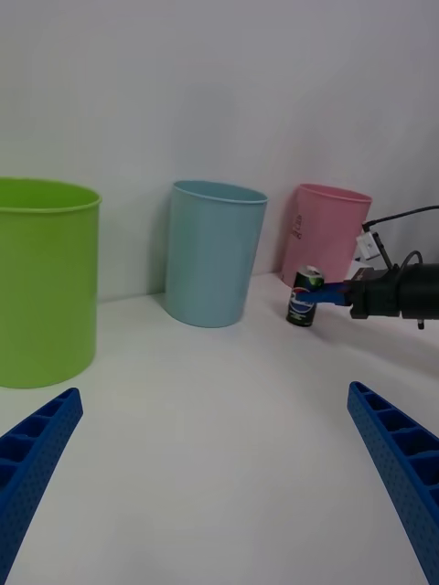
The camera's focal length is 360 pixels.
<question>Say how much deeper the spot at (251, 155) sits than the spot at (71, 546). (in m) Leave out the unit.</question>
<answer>0.384</answer>
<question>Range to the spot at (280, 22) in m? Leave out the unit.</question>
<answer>0.562</answer>
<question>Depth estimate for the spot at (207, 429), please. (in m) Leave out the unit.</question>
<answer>0.386</answer>
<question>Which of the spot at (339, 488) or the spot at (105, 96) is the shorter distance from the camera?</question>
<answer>spot at (339, 488)</answer>
